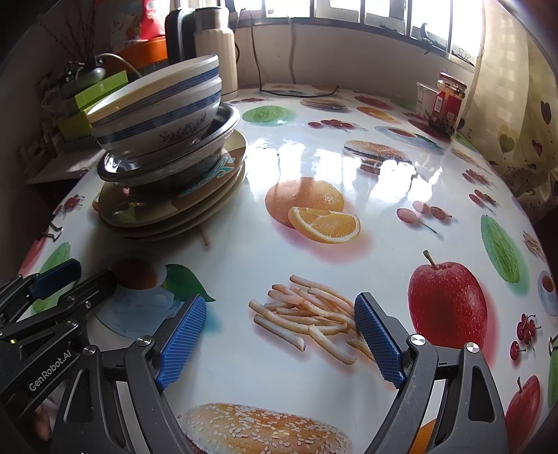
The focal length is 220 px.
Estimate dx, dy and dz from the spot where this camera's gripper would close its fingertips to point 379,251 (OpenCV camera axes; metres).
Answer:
(0.071, -0.026, 0.012)

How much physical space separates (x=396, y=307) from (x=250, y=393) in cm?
9.8

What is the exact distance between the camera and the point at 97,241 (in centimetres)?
15.2

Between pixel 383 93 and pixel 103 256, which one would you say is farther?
pixel 383 93

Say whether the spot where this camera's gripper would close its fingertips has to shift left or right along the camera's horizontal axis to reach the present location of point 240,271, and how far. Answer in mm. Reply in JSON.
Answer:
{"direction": "left", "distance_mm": 25}

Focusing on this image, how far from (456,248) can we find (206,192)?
20.6 cm

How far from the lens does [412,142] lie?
0.262 meters

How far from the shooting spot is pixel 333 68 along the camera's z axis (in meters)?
0.460

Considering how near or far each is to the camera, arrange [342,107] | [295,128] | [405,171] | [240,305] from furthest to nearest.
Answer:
1. [342,107]
2. [295,128]
3. [405,171]
4. [240,305]

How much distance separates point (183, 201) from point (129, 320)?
89 millimetres

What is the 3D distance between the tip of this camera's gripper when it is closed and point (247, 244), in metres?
0.043

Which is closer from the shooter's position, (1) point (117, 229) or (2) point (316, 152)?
(1) point (117, 229)

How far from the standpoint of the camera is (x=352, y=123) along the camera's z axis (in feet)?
0.953

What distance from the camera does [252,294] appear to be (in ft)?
0.406

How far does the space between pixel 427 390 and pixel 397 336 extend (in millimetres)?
31

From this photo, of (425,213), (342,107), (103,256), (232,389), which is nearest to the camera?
(232,389)

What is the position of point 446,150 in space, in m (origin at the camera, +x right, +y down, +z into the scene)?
(0.287, -0.148, 0.262)

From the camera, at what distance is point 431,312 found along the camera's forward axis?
4.28 inches

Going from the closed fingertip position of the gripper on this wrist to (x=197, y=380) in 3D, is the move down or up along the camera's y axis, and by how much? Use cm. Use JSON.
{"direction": "down", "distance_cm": 4.1}

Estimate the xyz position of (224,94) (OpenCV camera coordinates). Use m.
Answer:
(-0.116, -0.303, 0.373)

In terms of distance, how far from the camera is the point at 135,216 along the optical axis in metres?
0.125

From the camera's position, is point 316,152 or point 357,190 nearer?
point 357,190

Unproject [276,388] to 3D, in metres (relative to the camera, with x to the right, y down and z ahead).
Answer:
(-0.001, 0.077, 0.089)

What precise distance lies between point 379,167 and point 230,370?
23.1cm

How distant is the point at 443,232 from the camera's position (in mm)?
150

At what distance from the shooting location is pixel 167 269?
0.442ft

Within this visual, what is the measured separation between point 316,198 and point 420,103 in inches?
18.04
